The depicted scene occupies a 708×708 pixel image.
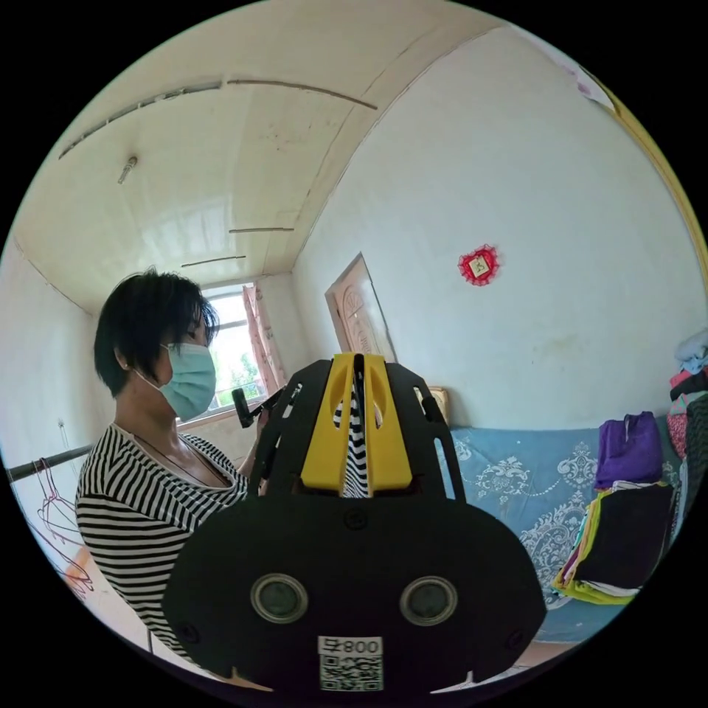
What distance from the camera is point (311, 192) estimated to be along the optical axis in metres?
2.067

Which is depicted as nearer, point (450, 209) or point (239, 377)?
point (450, 209)

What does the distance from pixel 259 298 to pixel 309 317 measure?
1.053 meters

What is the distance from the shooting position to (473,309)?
126.4 centimetres

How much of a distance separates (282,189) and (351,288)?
1.516 metres

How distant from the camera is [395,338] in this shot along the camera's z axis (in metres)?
2.035

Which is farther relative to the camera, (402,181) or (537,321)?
(402,181)

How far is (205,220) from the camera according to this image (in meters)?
1.800

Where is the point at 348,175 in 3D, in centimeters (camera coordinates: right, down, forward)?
(-9.7, -214.7, 186.4)

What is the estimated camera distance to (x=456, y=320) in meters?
1.407

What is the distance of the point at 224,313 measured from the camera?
3.506 meters

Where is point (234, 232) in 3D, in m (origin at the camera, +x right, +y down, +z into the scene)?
(-1.699, -1.751, 2.277)

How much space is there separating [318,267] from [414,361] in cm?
216.2

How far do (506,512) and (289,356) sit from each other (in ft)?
12.172

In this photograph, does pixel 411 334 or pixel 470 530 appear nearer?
pixel 470 530

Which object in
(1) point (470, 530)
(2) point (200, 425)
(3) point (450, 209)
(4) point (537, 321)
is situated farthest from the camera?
(2) point (200, 425)

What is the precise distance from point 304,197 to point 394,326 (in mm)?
2016

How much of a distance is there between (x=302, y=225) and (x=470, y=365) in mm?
2938

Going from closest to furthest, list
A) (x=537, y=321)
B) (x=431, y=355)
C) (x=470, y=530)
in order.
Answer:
(x=470, y=530) < (x=537, y=321) < (x=431, y=355)

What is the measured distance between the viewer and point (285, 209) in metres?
2.216

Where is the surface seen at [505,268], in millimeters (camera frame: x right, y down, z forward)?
(908, -546, 1000)

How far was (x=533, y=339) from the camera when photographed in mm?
963

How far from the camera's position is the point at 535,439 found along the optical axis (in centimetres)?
92.6
